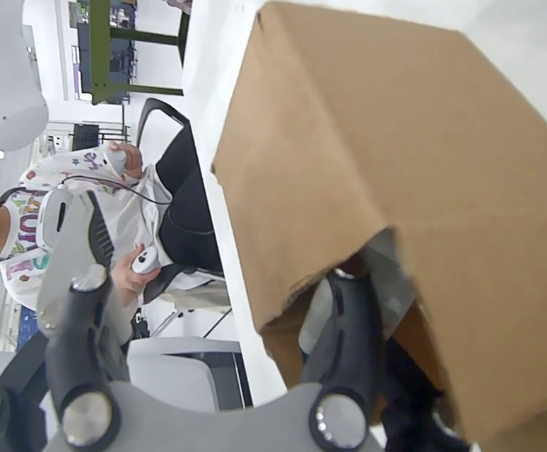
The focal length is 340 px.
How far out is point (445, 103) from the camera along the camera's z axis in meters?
0.098

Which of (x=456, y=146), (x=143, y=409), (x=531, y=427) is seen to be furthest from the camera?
(x=531, y=427)

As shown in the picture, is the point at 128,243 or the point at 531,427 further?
the point at 128,243

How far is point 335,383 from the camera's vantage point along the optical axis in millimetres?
72

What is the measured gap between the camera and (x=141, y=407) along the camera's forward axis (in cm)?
6.3

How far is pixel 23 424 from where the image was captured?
66 millimetres

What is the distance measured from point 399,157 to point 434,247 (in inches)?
0.88

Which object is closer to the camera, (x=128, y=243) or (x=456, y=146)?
(x=456, y=146)

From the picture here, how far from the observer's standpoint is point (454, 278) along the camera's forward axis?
72 millimetres

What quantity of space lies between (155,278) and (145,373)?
35.6cm

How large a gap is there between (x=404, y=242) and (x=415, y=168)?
21mm

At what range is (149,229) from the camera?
86.6cm

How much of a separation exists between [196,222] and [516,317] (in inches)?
27.80

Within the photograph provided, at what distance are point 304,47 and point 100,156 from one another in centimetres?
93.8

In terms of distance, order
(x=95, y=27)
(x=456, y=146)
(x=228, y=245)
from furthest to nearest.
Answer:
1. (x=95, y=27)
2. (x=228, y=245)
3. (x=456, y=146)

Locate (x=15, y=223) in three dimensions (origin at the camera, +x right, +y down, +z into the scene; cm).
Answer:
(-62.4, 0.0, 74.1)

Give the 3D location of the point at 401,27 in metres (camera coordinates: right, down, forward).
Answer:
(0.044, -0.068, 0.112)

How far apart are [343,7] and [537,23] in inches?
4.29

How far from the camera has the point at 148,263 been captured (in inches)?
31.49

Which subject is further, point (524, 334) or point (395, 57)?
point (395, 57)

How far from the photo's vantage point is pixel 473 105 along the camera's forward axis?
101 millimetres

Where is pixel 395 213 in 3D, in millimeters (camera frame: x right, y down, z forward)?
(25, -3, 73)

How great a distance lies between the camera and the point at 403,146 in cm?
8.3
